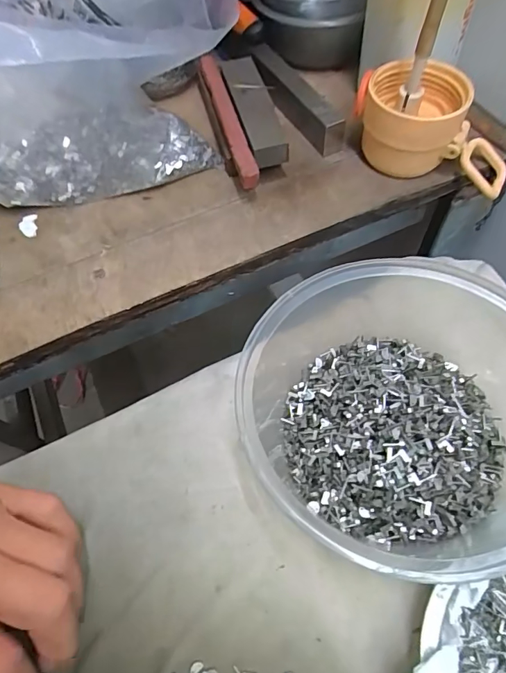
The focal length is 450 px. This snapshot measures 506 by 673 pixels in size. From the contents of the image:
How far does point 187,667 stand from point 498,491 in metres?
0.160

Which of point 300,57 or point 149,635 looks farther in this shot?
point 300,57

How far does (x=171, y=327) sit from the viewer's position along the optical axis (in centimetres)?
34.4

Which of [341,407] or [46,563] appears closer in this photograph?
[46,563]

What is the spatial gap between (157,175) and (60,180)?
6.9cm

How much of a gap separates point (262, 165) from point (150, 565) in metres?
0.250

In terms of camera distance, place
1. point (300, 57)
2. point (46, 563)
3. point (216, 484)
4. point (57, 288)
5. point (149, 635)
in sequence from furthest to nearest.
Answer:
point (300, 57), point (57, 288), point (216, 484), point (149, 635), point (46, 563)

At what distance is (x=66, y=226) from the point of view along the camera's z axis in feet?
1.029

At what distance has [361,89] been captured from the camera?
293mm

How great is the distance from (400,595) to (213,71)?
368 millimetres

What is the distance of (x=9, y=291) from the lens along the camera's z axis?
286mm

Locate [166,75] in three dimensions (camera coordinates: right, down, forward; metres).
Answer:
(-0.067, -0.205, 0.359)

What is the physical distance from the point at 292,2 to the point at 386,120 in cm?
13.2

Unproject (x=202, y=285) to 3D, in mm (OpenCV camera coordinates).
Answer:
(-32, -32, 288)

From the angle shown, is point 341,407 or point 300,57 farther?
point 300,57

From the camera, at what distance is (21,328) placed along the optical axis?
0.272 m

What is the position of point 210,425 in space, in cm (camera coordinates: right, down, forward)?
(-2.5, 5.2, 26.2)

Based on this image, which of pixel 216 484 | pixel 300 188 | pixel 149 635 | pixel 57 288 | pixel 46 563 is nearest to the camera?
pixel 46 563

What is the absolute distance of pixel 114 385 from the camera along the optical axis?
350 mm

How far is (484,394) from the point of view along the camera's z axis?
233 millimetres

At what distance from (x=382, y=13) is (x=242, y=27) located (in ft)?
0.386

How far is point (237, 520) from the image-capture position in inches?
9.09

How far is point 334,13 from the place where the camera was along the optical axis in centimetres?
33.8
